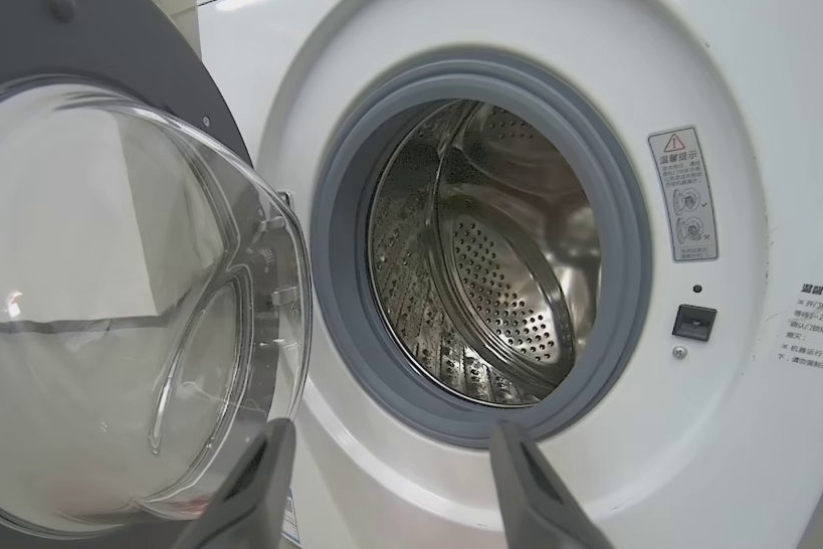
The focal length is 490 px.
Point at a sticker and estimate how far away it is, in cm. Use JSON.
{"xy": [678, 154], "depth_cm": 29.7}
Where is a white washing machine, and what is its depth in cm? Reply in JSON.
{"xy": [611, 181], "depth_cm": 32.4}
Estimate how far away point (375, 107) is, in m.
0.418
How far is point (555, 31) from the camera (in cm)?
31.6
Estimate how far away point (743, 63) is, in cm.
25.1
